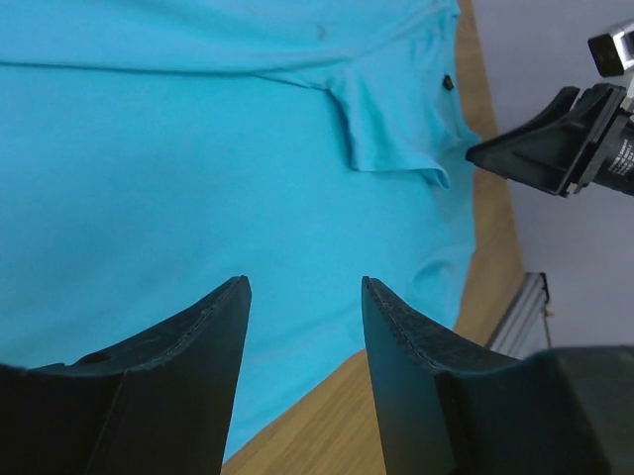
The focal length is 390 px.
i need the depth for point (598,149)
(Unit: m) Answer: 0.338m.
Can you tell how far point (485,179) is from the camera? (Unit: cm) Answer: 54.7cm.
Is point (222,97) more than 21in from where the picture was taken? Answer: No.
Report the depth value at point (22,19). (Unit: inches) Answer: 6.7in.
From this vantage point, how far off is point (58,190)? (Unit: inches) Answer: 7.1in.
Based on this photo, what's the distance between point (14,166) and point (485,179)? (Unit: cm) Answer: 53.2cm.
